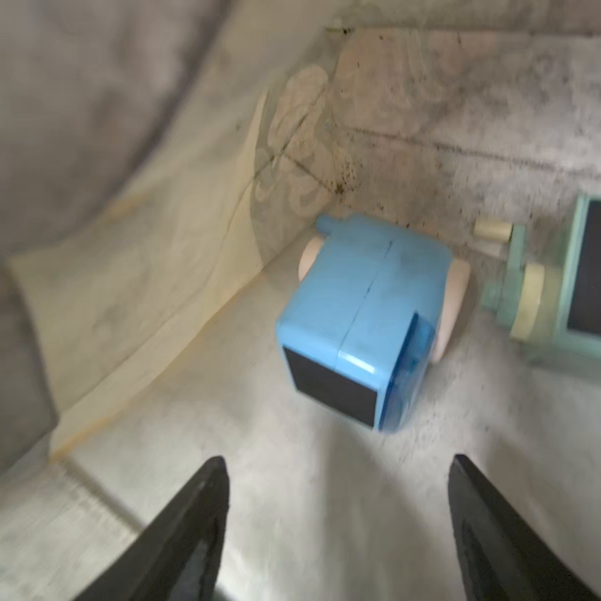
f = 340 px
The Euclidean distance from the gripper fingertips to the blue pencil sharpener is five centimetres.
